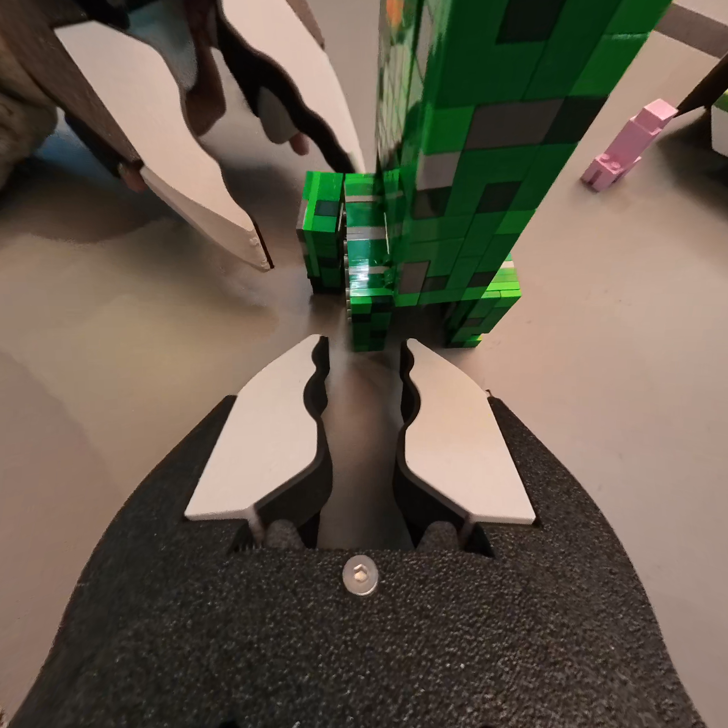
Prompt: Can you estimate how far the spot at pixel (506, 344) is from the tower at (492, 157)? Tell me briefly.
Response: Straight line: 11.6 cm.

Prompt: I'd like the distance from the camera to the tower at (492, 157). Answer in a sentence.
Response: I'd say 6.0 cm.

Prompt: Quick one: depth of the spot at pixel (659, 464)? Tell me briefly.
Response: Depth: 14.1 cm.

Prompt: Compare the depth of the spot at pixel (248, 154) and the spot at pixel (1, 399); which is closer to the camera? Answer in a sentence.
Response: The spot at pixel (1, 399) is nearer.

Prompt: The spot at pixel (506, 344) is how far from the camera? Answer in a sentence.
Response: It's about 16.0 cm away.

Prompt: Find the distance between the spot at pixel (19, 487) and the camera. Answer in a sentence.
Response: It's about 13.6 cm away.

